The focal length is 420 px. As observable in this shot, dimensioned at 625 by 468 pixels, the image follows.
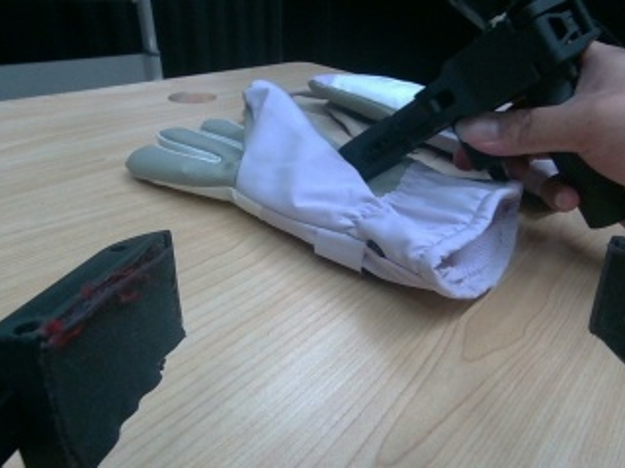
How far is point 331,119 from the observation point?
37.5cm

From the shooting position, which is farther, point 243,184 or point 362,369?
point 243,184

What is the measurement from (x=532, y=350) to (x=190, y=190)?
0.206 metres

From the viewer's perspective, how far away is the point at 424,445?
13.5 cm

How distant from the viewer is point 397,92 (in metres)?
0.333

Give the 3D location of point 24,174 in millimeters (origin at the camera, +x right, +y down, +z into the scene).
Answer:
(-188, -39, 290)

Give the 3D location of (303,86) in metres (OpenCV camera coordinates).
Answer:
(-0.010, -0.183, 0.525)

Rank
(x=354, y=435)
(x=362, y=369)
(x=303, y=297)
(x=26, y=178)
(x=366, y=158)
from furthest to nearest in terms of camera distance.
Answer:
(x=26, y=178)
(x=366, y=158)
(x=303, y=297)
(x=362, y=369)
(x=354, y=435)

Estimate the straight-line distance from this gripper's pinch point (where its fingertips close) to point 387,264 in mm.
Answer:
80

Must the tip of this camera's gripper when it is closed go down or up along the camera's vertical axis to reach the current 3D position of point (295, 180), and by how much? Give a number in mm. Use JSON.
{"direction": "up", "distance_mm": 34}

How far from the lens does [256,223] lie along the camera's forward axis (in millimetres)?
249

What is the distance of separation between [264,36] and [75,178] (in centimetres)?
84.2

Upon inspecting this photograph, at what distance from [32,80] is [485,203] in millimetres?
1018

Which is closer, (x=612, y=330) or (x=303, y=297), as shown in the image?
(x=612, y=330)

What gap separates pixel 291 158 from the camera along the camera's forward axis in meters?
0.230

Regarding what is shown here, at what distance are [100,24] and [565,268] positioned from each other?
3.448 feet

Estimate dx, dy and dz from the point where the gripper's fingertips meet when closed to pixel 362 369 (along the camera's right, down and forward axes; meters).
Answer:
(0.000, 0.046, 0.050)

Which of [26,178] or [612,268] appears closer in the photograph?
[612,268]

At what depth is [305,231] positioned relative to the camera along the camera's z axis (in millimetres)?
216

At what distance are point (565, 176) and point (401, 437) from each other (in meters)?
0.152

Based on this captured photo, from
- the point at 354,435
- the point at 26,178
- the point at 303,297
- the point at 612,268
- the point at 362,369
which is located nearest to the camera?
the point at 612,268

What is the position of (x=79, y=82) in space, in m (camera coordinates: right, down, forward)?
(-0.510, -0.333, 0.961)

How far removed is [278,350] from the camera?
0.553ft

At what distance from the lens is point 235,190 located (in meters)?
0.245

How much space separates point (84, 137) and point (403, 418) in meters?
0.328

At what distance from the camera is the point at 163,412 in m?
0.144

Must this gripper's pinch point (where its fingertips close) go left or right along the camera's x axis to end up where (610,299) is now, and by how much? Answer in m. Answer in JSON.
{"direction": "right", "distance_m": 0.039}
